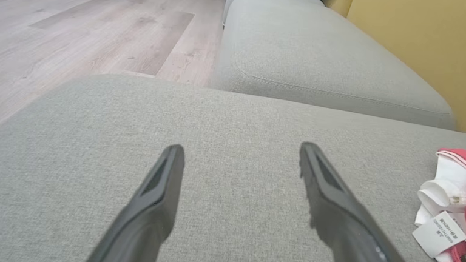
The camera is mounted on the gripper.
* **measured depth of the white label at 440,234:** 0.237 meters
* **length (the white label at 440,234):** 0.034 meters
